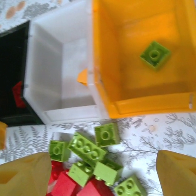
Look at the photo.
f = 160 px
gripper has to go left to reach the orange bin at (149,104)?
no
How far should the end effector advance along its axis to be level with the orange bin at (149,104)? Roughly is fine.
Roughly 11 cm.
